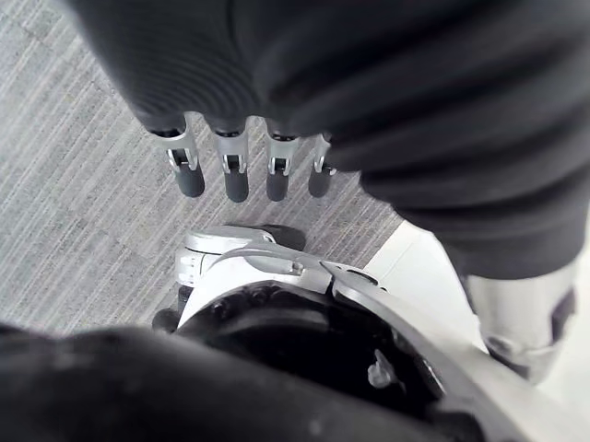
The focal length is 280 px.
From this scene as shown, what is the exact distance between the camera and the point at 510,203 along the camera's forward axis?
0.058 meters

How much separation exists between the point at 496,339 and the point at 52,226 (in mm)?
677

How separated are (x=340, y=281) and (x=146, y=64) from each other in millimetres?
85

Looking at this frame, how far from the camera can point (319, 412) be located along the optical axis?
51mm

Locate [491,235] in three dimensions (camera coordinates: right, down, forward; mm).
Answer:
(42, 1, 62)

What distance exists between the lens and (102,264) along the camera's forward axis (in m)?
0.547

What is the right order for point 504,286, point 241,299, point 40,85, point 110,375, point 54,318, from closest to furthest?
point 110,375 < point 504,286 < point 241,299 < point 40,85 < point 54,318

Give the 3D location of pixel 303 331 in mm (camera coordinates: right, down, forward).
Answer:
(0, 35, 95)

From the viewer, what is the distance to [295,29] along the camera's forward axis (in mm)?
52

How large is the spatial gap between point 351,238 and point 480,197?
53.8cm

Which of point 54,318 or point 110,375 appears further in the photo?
point 54,318

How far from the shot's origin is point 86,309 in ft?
1.876

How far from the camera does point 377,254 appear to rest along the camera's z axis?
608 mm

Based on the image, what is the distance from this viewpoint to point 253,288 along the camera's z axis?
4.23 inches

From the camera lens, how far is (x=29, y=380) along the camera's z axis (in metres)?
0.037

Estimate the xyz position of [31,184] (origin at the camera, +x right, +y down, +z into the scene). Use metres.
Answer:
(-0.481, -0.078, 0.489)

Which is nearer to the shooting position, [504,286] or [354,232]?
[504,286]

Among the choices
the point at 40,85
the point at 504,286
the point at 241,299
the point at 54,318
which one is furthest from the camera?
the point at 54,318

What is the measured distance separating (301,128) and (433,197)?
39 mm

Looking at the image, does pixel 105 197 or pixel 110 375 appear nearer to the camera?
pixel 110 375

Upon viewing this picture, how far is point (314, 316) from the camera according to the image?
97 millimetres

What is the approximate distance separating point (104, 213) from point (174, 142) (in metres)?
0.500

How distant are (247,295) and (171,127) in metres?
0.072
